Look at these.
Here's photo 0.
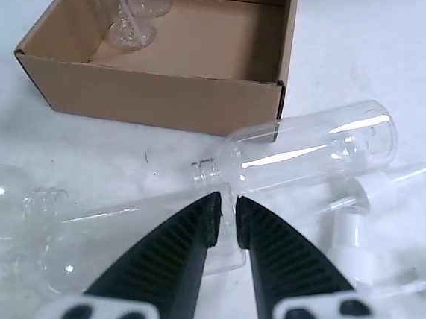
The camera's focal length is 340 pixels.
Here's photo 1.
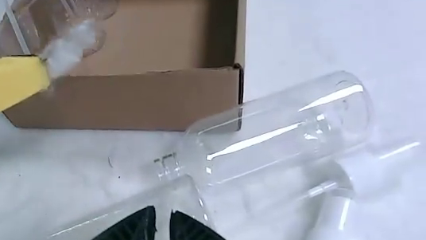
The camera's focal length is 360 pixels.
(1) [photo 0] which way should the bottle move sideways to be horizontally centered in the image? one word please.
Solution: left
